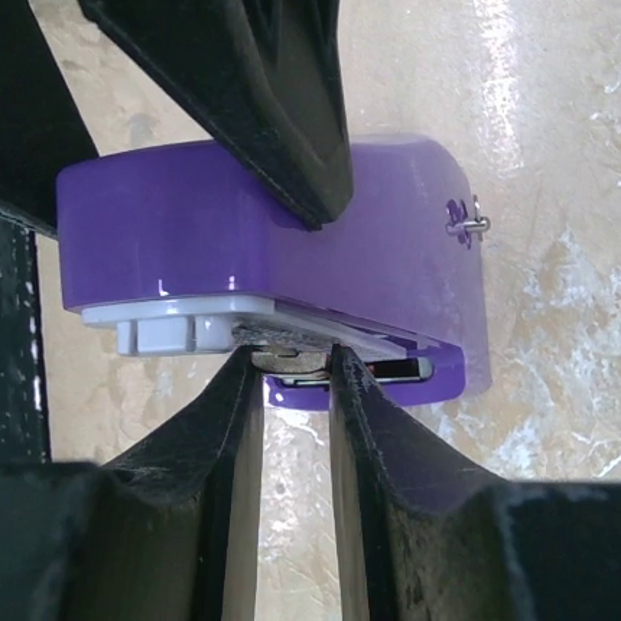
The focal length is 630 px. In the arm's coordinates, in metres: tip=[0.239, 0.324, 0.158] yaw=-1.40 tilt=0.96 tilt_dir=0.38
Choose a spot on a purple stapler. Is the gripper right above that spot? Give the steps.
Purple stapler: pixel (198, 270)
Where the gripper would land: (387, 377)
Gap right in the picture ≈ 0.002 m
Gap up in the picture ≈ 0.022 m
Picture right, in the arm's axes = (cos(yaw), sin(yaw)) = (cos(-1.40), sin(-1.40)) = (0.170, -0.985)
Picture up, in the arm's axes = (-sin(yaw), cos(yaw)) = (0.985, 0.170)
Move = gap right * picture right + gap up * picture up = 0.002 * (0.170, -0.985) + 0.022 * (0.985, 0.170) = (0.022, 0.002) m
New position = tip + move = (0.239, 0.324) + (0.022, 0.002) = (0.261, 0.326) m
Distance to move = sqrt(0.022^2 + 0.002^2) = 0.022 m
Lined up (within 0.02 m)? 0.022 >= 0.02, so no
